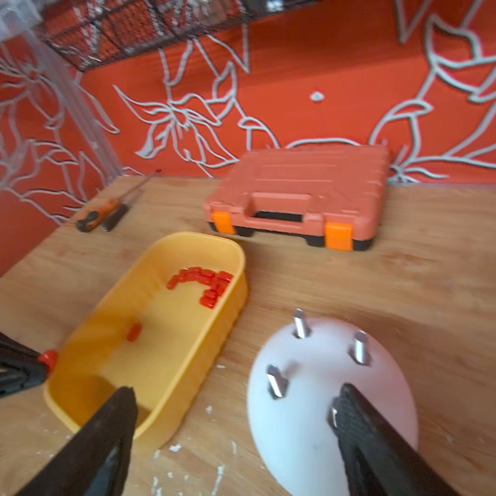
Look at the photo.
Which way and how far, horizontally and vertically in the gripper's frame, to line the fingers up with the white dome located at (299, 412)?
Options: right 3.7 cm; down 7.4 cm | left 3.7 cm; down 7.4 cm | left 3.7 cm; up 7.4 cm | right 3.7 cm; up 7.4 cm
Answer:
right 3.7 cm; down 7.4 cm
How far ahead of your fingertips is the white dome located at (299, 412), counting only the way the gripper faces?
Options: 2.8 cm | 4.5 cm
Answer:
4.5 cm
